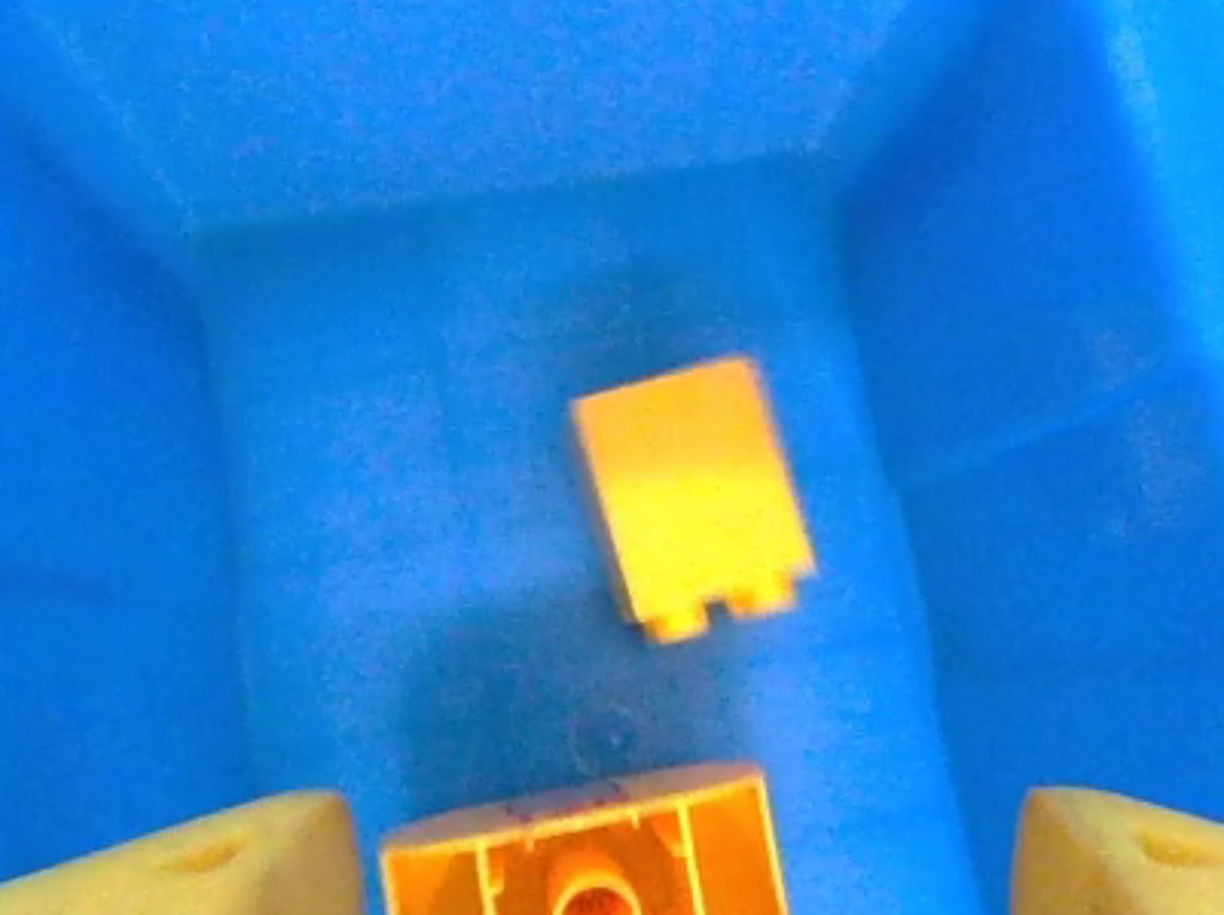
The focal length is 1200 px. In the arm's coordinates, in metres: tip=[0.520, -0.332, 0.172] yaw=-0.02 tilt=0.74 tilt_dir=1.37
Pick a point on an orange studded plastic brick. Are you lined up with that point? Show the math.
Orange studded plastic brick: pixel (593, 904)
Spot straight below the gripper: (581, 798)
Gap right in the picture: about 0.002 m
Gap up in the picture: about -0.016 m
Picture right, in the arm's axes = (cos(yaw), sin(yaw)) = (cos(-0.02), sin(-0.02)) = (1.000, -0.020)
Picture up, in the arm's axes = (-sin(yaw), cos(yaw)) = (0.020, 1.000)
Move = gap right * picture right + gap up * picture up = 0.002 * (1.000, -0.020) + (-0.016) * (0.020, 1.000) = (0.002, -0.016) m
Target = tip + move = (0.520, -0.332) + (0.002, -0.016) = (0.522, -0.348) m
Distance to move = sqrt(0.002^2 + (-0.016)^2) = 0.016 m
Lined up (within 0.02 m)? 0.016 < 0.02, so yes
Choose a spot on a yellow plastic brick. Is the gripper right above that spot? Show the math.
Yellow plastic brick: pixel (694, 492)
Spot straight below the gripper: (581, 798)
Gap right in the picture: about 0.018 m
Gap up in the picture: about 0.048 m
Picture right, in the arm's axes = (cos(yaw), sin(yaw)) = (cos(-0.02), sin(-0.02)) = (1.000, -0.020)
Picture up, in the arm's axes = (-sin(yaw), cos(yaw)) = (0.020, 1.000)
Move = gap right * picture right + gap up * picture up = 0.018 * (1.000, -0.020) + 0.048 * (0.020, 1.000) = (0.019, 0.048) m
Target = tip + move = (0.520, -0.332) + (0.019, 0.048) = (0.539, -0.284) m
Distance to move = sqrt(0.019^2 + 0.048^2) = 0.052 m
Lined up (within 0.02 m)? 0.052 >= 0.02, so no
